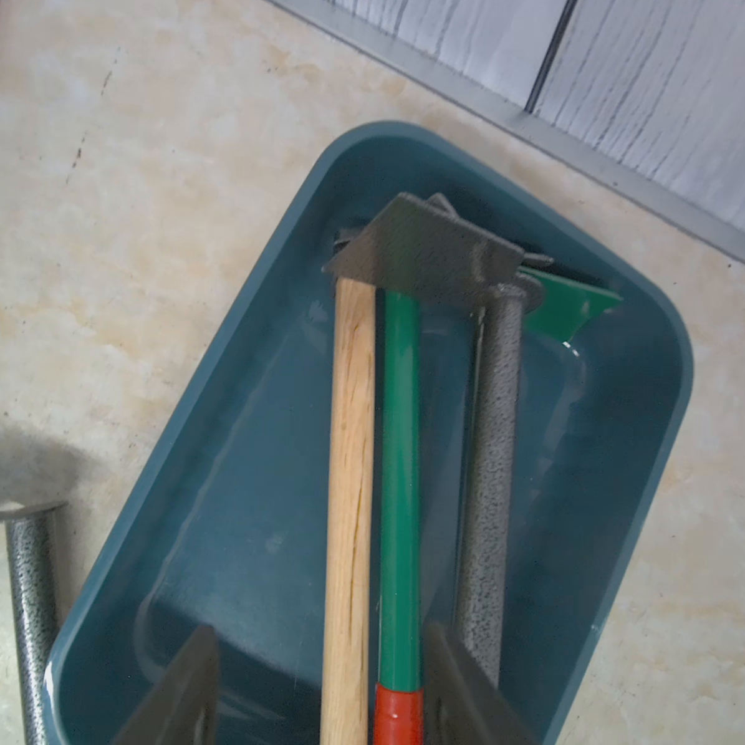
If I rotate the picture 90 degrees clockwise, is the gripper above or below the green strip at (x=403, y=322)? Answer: above
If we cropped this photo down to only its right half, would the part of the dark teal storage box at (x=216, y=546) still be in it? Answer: no
